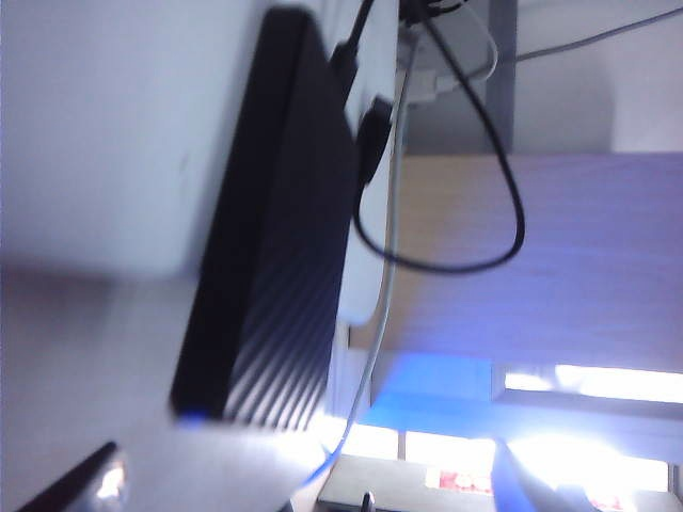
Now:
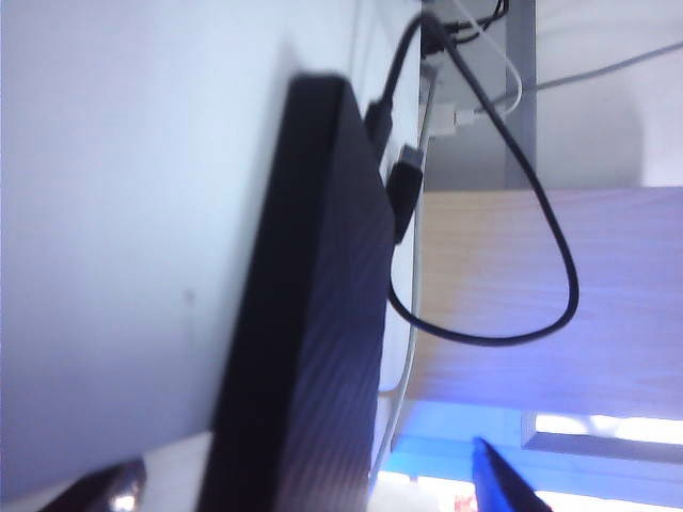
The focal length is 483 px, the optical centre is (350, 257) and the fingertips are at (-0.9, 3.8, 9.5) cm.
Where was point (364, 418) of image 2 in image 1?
[325, 315]
